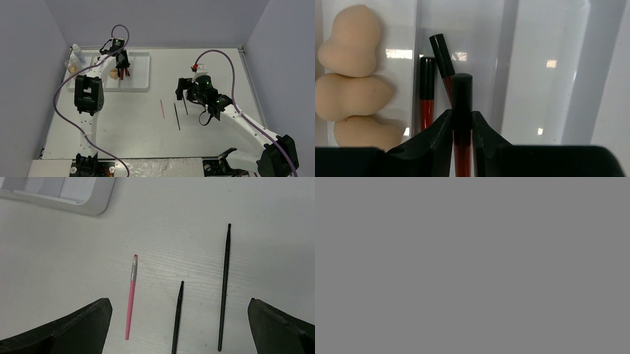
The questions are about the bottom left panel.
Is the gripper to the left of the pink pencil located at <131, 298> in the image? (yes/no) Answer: no
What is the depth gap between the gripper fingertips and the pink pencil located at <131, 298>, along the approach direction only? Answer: 3.8 inches
